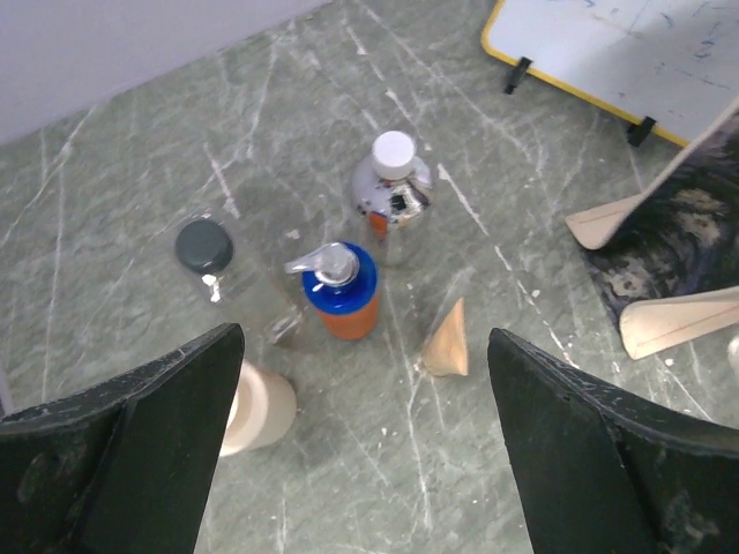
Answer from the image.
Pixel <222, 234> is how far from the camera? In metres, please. 0.293
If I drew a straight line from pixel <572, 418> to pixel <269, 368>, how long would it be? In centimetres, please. 38.9
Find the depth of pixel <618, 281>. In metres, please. 0.444
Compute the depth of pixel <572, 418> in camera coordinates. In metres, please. 0.085
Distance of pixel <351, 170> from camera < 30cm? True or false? false
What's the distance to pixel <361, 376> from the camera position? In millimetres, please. 441
